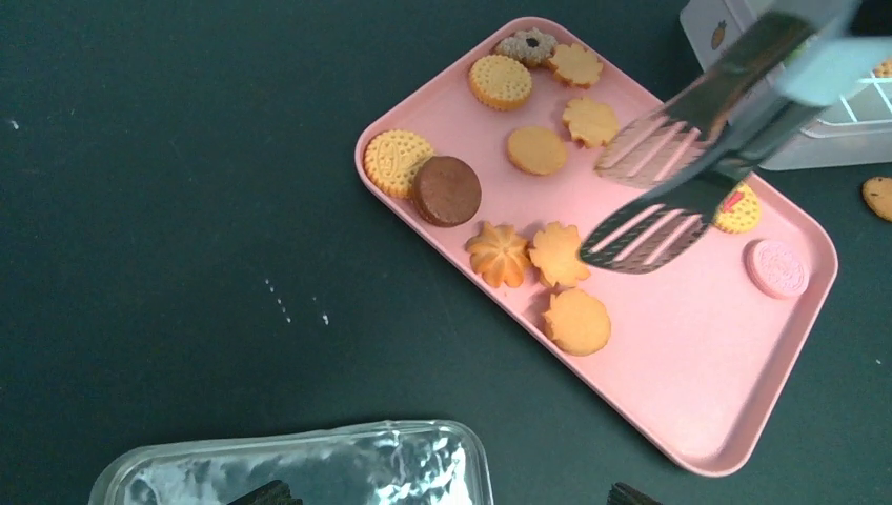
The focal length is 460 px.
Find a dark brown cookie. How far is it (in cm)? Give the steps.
Pixel: (447, 194)
Edge pixels: (411, 191), (481, 191)
Span in the image = 481 - 411 = 70 px
Physical span ≈ 4.4 cm
Distance from the camera = focal length * physical span / span in the image = 460 * 4.4 / 70 = 28.9 cm
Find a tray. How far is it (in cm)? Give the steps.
Pixel: (388, 462)
Edge pixels: (113, 462), (486, 462)
Span in the image = 486 - 113 = 373 px
Physical span ≈ 18.3 cm
Distance from the camera = focal length * physical span / span in the image = 460 * 18.3 / 373 = 22.6 cm
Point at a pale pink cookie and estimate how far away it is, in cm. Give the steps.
Pixel: (775, 267)
Edge pixels: (752, 245), (801, 294)
Span in the image = sqrt((801 - 752)^2 + (294 - 245)^2) = 69 px
Physical span ≈ 4.6 cm
Distance from the camera = focal length * physical span / span in the image = 460 * 4.6 / 69 = 30.7 cm
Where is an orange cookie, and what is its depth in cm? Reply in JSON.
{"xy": [589, 116], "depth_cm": 33.5}
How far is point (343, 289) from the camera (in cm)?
27.1
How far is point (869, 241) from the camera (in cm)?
35.5
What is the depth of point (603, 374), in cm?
27.5
